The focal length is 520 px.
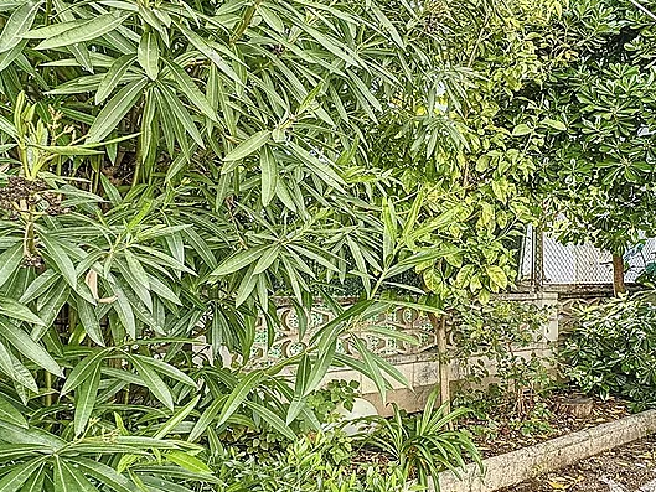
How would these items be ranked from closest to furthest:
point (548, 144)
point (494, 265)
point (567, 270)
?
point (494, 265), point (548, 144), point (567, 270)

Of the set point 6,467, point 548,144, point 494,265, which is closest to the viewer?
point 6,467

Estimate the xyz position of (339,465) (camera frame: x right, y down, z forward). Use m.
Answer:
(0.05, 0.83, 1.93)

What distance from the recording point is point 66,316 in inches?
62.6

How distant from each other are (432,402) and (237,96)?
167 cm

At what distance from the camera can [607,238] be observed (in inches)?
136

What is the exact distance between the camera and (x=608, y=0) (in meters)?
3.18

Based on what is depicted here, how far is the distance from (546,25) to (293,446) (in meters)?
2.62

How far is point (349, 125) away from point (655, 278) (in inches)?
201

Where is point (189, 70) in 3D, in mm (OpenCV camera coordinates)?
(-340, -447, 1441)

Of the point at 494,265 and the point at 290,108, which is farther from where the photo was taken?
the point at 494,265

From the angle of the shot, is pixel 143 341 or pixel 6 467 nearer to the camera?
pixel 6 467

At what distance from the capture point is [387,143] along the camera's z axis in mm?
2392

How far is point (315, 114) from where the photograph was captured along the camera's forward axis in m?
1.43

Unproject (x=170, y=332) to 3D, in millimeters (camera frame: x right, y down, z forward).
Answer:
(-429, 249, 1539)

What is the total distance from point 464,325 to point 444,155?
3.50ft

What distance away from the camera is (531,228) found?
122 inches

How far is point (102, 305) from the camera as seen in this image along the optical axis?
4.27 ft

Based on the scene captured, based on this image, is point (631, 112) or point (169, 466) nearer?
point (169, 466)

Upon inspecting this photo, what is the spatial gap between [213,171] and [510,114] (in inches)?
95.0

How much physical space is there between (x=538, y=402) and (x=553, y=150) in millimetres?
1690

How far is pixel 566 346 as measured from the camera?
3.94 m

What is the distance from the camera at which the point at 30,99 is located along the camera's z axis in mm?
1393
